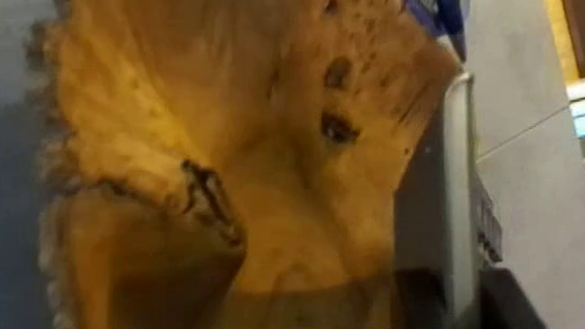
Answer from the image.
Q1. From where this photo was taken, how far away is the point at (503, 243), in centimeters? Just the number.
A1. 48.1

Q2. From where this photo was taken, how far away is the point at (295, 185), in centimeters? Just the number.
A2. 27.4

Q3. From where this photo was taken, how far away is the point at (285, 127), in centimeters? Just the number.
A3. 27.3

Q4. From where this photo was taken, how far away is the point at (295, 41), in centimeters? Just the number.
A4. 26.6

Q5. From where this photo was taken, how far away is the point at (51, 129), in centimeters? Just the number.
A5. 18.1

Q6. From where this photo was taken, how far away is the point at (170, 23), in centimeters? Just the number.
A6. 22.0

